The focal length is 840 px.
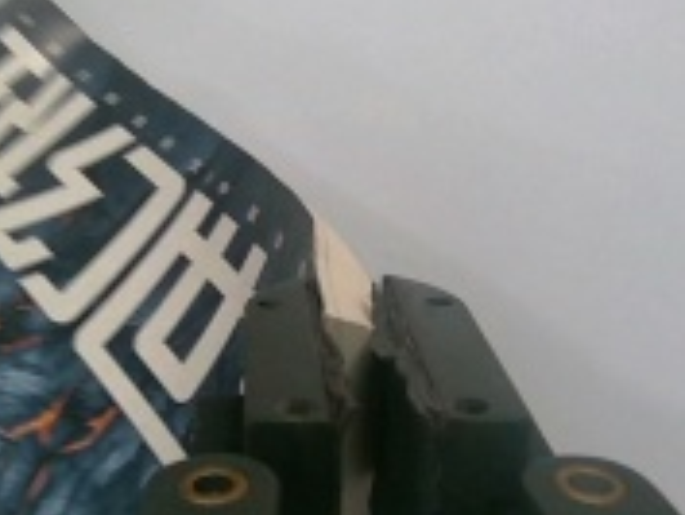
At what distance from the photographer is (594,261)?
224 millimetres

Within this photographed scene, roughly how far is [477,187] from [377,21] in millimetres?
79

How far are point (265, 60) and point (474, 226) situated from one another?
0.094 metres

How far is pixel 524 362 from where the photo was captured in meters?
0.206

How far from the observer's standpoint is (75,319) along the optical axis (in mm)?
196

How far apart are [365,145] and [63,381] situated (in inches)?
4.48

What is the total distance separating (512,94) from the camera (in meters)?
0.262

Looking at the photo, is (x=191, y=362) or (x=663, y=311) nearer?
(x=191, y=362)

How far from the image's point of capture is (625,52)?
0.273m

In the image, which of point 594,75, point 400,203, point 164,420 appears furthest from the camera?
point 594,75

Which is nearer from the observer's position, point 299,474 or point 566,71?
point 299,474

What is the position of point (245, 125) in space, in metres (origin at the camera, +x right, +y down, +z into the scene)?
(-0.030, -0.040, 0.258)

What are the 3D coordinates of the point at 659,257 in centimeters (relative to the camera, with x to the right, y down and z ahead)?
(8.1, 0.0, 22.4)

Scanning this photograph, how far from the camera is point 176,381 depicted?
0.185 meters

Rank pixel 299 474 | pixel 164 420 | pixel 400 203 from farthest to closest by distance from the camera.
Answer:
pixel 400 203
pixel 164 420
pixel 299 474

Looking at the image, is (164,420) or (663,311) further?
(663,311)

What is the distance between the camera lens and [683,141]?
249 mm

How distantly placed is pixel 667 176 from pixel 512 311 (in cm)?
6.4

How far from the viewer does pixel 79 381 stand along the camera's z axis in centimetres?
18.5

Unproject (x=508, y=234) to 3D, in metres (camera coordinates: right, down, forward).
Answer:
(0.044, -0.006, 0.230)

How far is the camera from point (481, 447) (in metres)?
0.076

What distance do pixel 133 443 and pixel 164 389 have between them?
14 millimetres

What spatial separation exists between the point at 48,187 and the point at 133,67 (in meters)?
0.069
